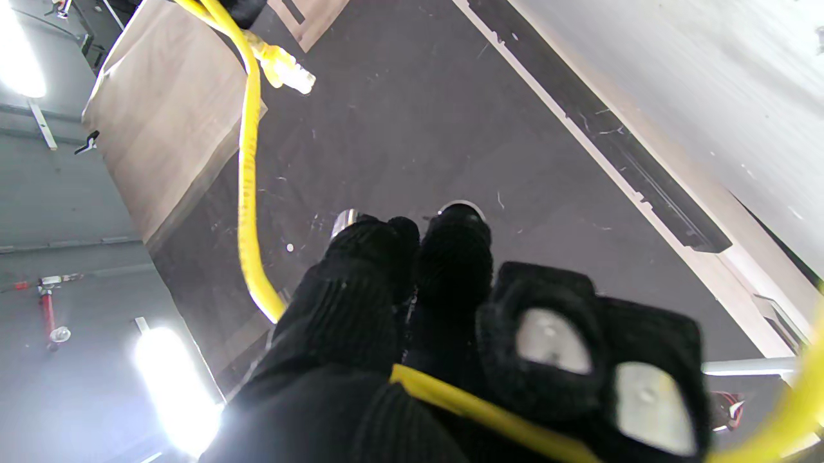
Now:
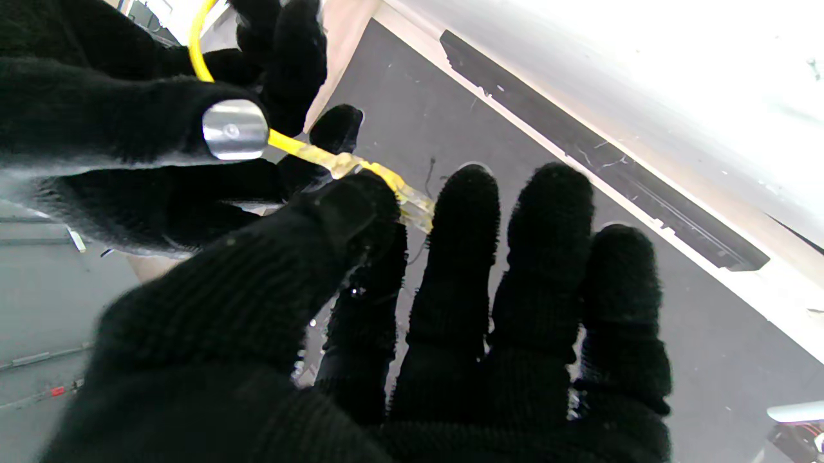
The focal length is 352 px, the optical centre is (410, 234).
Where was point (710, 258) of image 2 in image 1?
[678, 235]
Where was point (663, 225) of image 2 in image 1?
[643, 199]
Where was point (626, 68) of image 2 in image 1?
[643, 25]
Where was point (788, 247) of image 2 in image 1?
[751, 235]
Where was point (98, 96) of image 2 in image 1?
moved
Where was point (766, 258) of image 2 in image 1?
[728, 243]
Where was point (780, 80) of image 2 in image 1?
[784, 51]
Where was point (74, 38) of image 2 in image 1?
out of view
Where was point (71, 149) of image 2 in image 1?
moved
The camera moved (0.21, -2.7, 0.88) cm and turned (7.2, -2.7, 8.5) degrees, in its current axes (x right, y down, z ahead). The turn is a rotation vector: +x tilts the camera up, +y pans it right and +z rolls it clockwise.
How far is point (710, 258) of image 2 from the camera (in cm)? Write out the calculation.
Match in image 1: (678, 235)
Lens distortion: small
Corrected for the turn = (678, 235) rotated by (-7.2, 2.7, -8.5) degrees = (706, 238)
Shift in y = 238 - 258 = -20 px
Pixels from centre = 238 - 234 = 4 px
Depth = (focal length × move down - pixels from centre × move ahead) / shift = (352 × (-2.7) - 4 × 0.88) / (-20) = (-950.4 - 3.52) / (-20) = -953.92 / (-20) = 47.7 cm
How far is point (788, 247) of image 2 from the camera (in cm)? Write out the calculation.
Match in image 1: (751, 235)
Lens distortion: too large to triangulate
Estimated depth ≈ 43.8 cm
